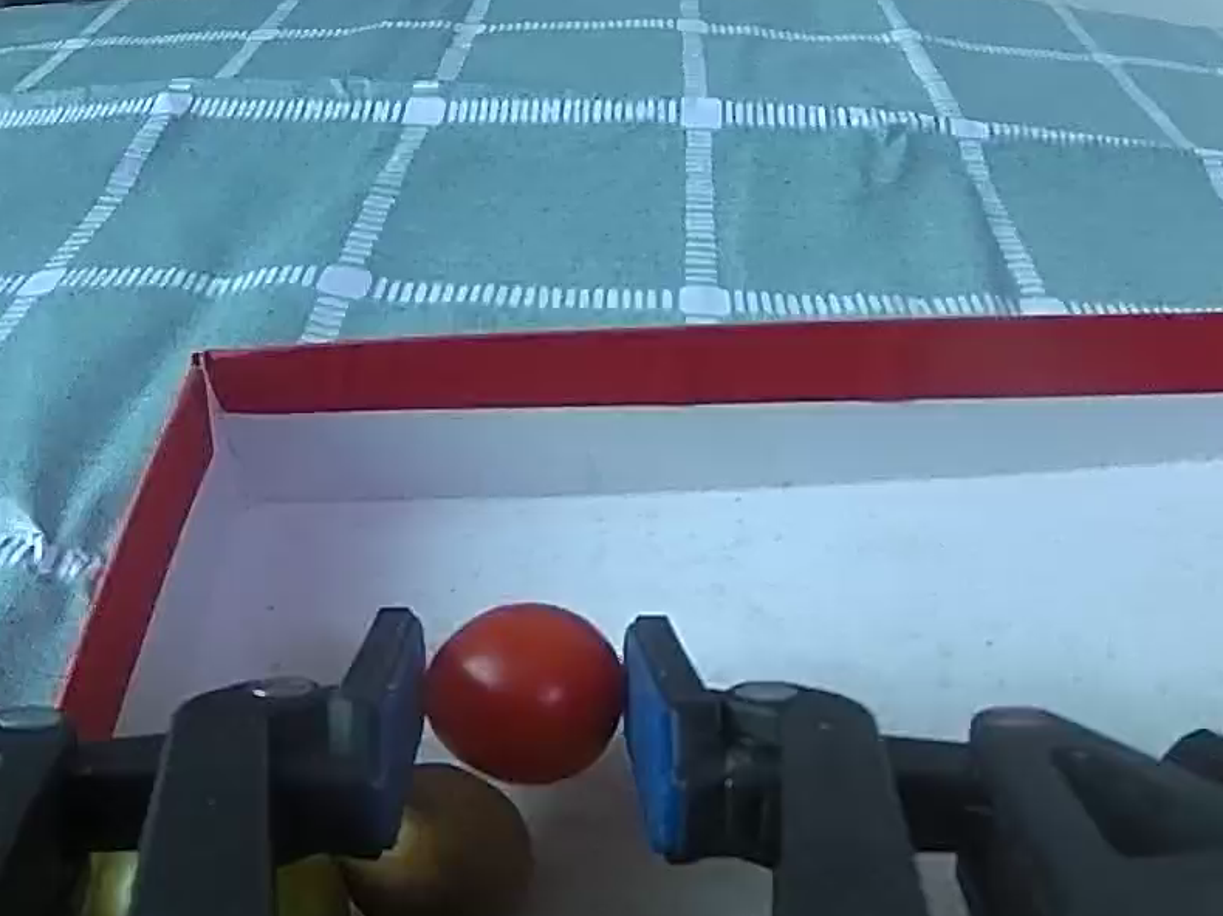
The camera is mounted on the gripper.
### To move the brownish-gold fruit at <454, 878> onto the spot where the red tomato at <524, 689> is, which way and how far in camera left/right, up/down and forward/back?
0.9 cm right, 2.3 cm up, 0.6 cm forward

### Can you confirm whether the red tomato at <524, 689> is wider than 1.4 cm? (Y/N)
Y

